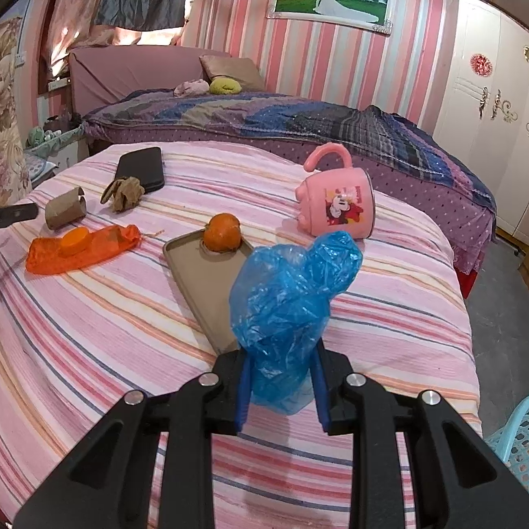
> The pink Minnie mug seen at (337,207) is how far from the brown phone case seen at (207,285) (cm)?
~14 cm
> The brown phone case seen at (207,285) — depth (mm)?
Maybe 196 mm.
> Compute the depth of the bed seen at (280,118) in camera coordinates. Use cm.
I'd say 80 cm.
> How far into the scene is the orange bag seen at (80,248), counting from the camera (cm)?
Maybe 20 cm.
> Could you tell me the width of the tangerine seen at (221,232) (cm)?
Something like 4 cm.
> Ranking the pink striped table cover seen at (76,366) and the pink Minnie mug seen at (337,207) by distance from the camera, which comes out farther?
The pink Minnie mug is farther.
